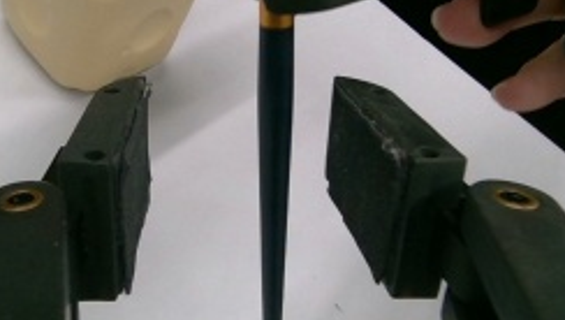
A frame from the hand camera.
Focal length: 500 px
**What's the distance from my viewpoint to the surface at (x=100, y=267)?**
The z-distance from the camera to the surface at (x=100, y=267) is 0.080 metres.

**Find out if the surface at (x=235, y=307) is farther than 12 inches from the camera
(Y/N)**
N

